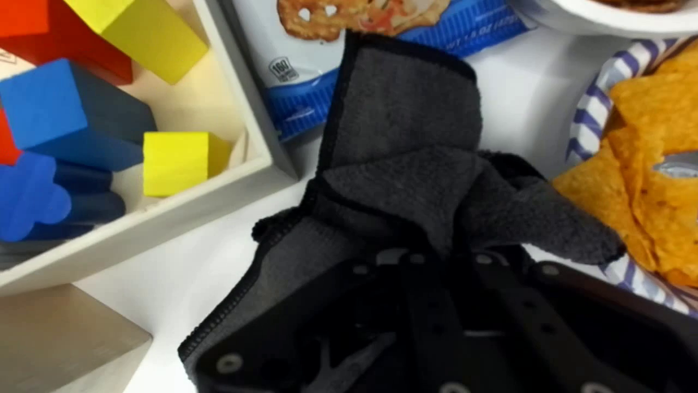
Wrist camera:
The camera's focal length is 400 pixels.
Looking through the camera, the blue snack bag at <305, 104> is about 7.8in away.
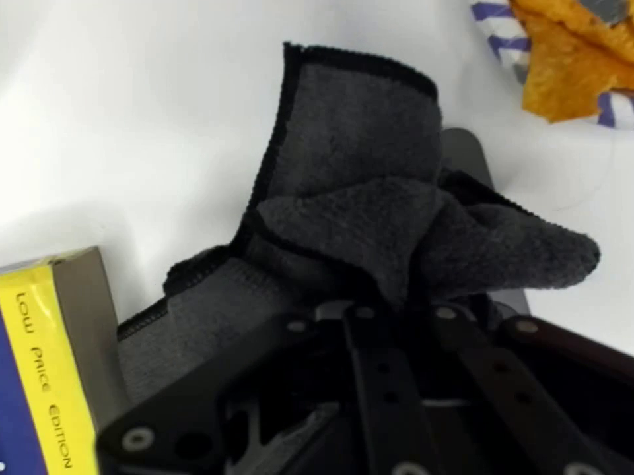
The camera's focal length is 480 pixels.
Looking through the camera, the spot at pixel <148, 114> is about 8.7in away.
